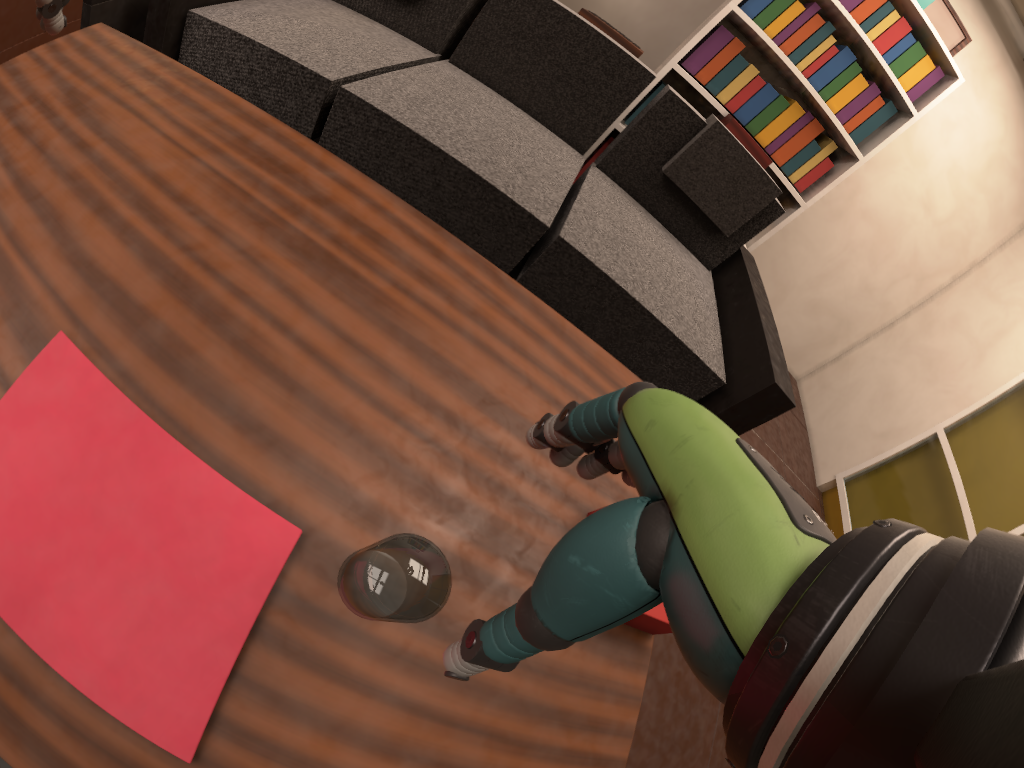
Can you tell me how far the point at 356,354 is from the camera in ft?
1.468

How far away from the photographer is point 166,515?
25.8 centimetres

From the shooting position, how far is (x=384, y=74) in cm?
96.7

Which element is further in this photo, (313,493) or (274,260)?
(274,260)

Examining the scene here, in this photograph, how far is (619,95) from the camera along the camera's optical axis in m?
1.203

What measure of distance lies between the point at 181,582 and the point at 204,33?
4.718 ft

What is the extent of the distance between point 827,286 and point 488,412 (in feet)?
9.811

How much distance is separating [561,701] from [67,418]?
56.2 centimetres

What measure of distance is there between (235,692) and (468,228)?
105.5 cm

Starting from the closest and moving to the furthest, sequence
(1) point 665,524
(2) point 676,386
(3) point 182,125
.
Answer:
(1) point 665,524
(3) point 182,125
(2) point 676,386

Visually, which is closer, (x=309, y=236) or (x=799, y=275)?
(x=309, y=236)

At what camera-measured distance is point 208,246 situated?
0.391 meters

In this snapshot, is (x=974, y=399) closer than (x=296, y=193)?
No

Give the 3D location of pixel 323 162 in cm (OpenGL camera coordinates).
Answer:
(-28.8, 33.8, -55.2)

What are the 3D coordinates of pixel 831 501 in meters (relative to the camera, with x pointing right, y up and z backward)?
(2.142, -0.788, -2.246)

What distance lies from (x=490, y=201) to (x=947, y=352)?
302.7 cm

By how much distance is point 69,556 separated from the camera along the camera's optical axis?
188 mm

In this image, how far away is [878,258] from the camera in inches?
81.54

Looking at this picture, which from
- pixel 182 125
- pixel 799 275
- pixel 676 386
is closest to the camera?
pixel 182 125

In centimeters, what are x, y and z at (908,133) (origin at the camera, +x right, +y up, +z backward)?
(235.9, 149.0, -144.4)

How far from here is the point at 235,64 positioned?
0.802m

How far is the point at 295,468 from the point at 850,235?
3.131m

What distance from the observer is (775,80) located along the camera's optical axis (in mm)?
1470
